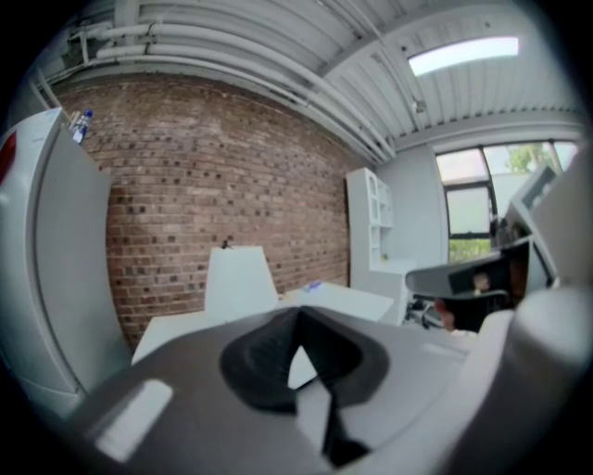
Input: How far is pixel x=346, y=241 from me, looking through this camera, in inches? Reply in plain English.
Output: Pixel x=346, y=241 is at a depth of 66.3in.
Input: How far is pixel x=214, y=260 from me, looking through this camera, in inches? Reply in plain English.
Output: Pixel x=214, y=260 is at a depth of 13.1in.
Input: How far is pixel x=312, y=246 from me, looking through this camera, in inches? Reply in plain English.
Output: Pixel x=312, y=246 is at a depth of 52.3in.
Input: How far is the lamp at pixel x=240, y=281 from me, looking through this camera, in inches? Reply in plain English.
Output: The lamp at pixel x=240, y=281 is at a depth of 13.0in.
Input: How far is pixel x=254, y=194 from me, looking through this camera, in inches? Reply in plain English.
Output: Pixel x=254, y=194 is at a depth of 39.2in.
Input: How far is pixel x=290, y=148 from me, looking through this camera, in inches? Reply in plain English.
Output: Pixel x=290, y=148 is at a depth of 47.6in.
